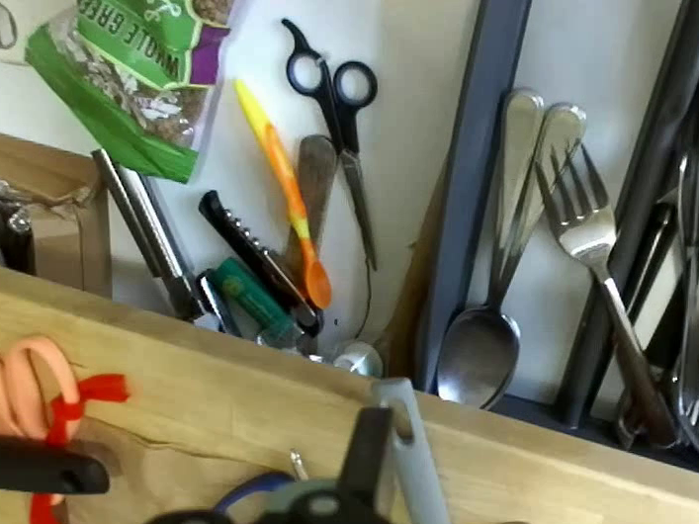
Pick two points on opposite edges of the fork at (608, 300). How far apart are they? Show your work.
Actual size ≈ 20.7 cm
Edge pixels: (564, 167), (657, 446)
Size in the image = √((657 − 564)² + (446 − 167)²) = 294 px
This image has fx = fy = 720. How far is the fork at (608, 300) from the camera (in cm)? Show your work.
Distance from the camera = focal length × actual size ÷ size in the image = 720 × 20.7 ÷ 294 = 50.7 cm
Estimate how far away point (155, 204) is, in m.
0.52
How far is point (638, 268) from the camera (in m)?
0.47
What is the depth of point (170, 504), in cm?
41.3
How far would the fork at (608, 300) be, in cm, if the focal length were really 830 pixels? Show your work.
Distance from the camera = focal length × actual size ÷ size in the image = 830 × 20.7 ÷ 294 = 58.4 cm
